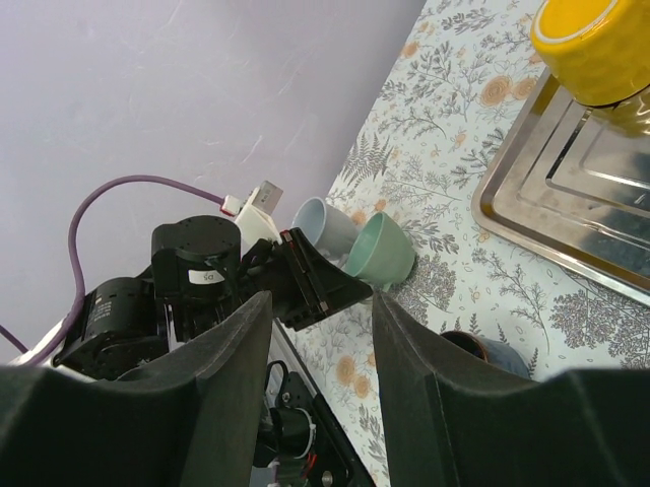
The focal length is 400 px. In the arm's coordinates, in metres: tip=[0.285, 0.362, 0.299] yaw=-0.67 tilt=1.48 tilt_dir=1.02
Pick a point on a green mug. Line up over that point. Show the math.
Green mug: at (382, 254)
Spot straight below the gripper: (620, 392)
Offset right in the image ≈ -0.163 m
Offset up in the image ≈ 0.170 m
Image right, in the arm's axes = (cos(yaw), sin(yaw)) = (cos(-0.67), sin(-0.67)) = (0.784, -0.621)
Image up, in the arm's axes = (-sin(yaw), cos(yaw)) = (0.621, 0.784)
Move = offset right · image right + offset up · image up = -0.163 · (0.784, -0.621) + 0.170 · (0.621, 0.784) = (-0.022, 0.235) m
Goal = tip + move = (0.285, 0.362) + (-0.022, 0.235) = (0.263, 0.597) m
Distance to move = √((-0.022)² + 0.235²) = 0.236 m
Lined up before the move (within 0.02 m)? 0.236 ≥ 0.02, so no
